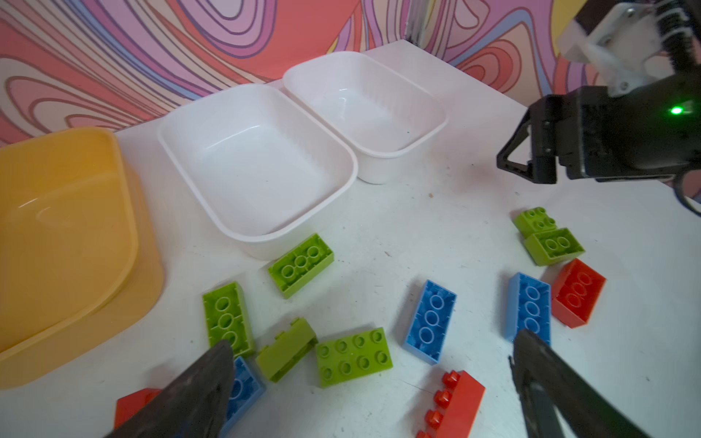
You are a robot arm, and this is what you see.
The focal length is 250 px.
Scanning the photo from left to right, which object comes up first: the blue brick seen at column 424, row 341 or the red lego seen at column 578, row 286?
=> the blue brick
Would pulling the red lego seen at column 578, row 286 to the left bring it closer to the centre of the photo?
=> yes
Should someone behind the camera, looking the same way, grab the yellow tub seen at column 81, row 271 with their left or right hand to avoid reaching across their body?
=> left
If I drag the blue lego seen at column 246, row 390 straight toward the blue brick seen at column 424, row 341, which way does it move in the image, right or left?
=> right
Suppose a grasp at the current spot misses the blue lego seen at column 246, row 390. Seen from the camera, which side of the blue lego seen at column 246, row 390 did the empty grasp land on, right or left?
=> right
